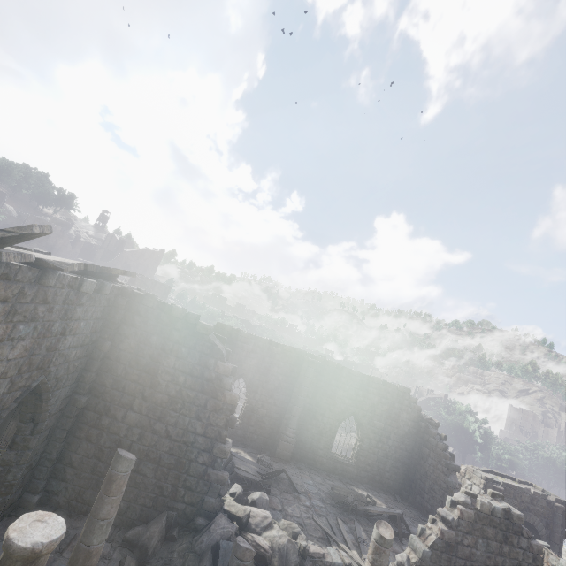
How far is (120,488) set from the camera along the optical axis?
21.5 feet

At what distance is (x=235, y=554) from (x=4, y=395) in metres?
6.37

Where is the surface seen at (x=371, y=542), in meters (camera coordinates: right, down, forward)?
(2.33, 6.80, 7.42)

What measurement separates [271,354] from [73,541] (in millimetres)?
13039

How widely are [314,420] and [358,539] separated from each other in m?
7.46

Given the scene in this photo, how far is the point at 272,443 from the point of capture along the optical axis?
18.9 m

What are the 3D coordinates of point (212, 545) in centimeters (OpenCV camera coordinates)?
(-210, 785, 847)

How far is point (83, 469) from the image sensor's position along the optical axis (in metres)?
8.89

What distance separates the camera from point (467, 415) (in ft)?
187

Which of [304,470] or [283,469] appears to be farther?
[304,470]

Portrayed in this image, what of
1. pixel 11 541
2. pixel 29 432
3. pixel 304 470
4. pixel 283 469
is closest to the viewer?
pixel 11 541

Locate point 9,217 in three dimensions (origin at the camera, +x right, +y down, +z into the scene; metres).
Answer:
(-69.64, -16.54, 72.00)

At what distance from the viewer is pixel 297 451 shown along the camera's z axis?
19.0m

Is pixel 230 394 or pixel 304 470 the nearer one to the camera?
pixel 230 394

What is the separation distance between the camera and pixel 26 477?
8070mm

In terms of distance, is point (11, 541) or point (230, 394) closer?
point (11, 541)

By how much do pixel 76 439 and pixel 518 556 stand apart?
639 inches

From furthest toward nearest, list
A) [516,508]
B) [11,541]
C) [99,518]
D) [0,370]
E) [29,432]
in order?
1. [516,508]
2. [29,432]
3. [99,518]
4. [0,370]
5. [11,541]

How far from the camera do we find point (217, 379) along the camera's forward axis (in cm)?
991

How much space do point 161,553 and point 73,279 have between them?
8253mm

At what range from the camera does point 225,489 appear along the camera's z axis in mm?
9562

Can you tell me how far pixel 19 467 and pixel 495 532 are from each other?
15814 millimetres

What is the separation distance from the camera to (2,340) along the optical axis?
220 inches
